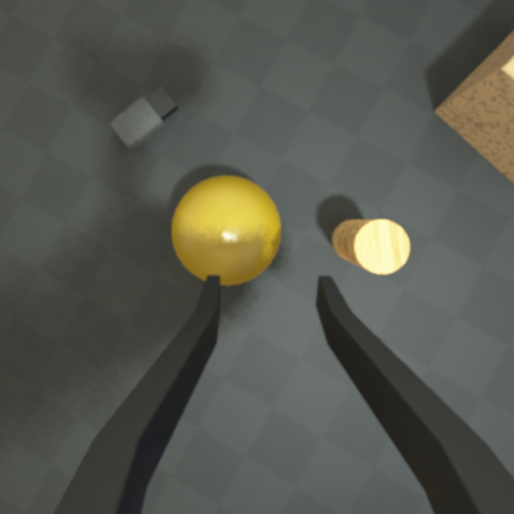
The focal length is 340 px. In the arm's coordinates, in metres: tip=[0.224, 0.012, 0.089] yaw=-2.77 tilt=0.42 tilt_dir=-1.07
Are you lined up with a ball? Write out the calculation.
Ball: at (227, 229)
Going straight down, the gripper lands at: (266, 261)
Error right in the picture ≈ -0.022 m
Error up in the picture ≈ 0.024 m
Picture right, in the arm's axes = (cos(yaw), sin(yaw)) = (cos(-2.77), sin(-2.77)) = (-0.932, -0.363)
Picture up, in the arm's axes = (-sin(yaw), cos(yaw)) = (0.363, -0.932)
Move = error right × picture right + error up × picture up = -0.022 × (-0.932, -0.363) + 0.024 × (0.363, -0.932) = (0.029, -0.014) m
Target = tip + move = (0.224, 0.012) + (0.029, -0.014) = (0.253, -0.002) m
Distance to move = √(0.029² + (-0.014)²) = 0.032 m
Lined up (within 0.02 m)? 0.032 ≥ 0.02, so no
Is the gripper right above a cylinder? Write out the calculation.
Cylinder: at (372, 244)
Going straight down, the gripper lands at: (266, 261)
Error right in the picture ≈ 0.054 m
Error up in the picture ≈ 0.017 m
Picture right, in the arm's axes = (cos(yaw), sin(yaw)) = (cos(-2.77), sin(-2.77)) = (-0.932, -0.363)
Picture up, in the arm's axes = (-sin(yaw), cos(yaw)) = (0.363, -0.932)
Move = error right × picture right + error up × picture up = 0.054 × (-0.932, -0.363) + 0.017 × (0.363, -0.932) = (-0.044, -0.035) m
Target = tip + move = (0.224, 0.012) + (-0.044, -0.035) = (0.180, -0.023) m
Distance to move = √((-0.044)² + (-0.035)²) = 0.056 m
Lined up (within 0.02 m)? 0.056 ≥ 0.02, so no
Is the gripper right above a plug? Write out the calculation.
Plug: at (144, 119)
Going straight down, the gripper lands at: (266, 261)
Error right in the picture ≈ -0.085 m
Error up in the picture ≈ 0.098 m
Picture right, in the arm's axes = (cos(yaw), sin(yaw)) = (cos(-2.77), sin(-2.77)) = (-0.932, -0.363)
Picture up, in the arm's axes = (-sin(yaw), cos(yaw)) = (0.363, -0.932)
Move = error right × picture right + error up × picture up = -0.085 × (-0.932, -0.363) + 0.098 × (0.363, -0.932) = (0.115, -0.060) m
Target = tip + move = (0.224, 0.012) + (0.115, -0.060) = (0.339, -0.048) m
Distance to move = √(0.115² + (-0.060)²) = 0.130 m
Lined up (within 0.02 m)? 0.130 ≥ 0.02, so no
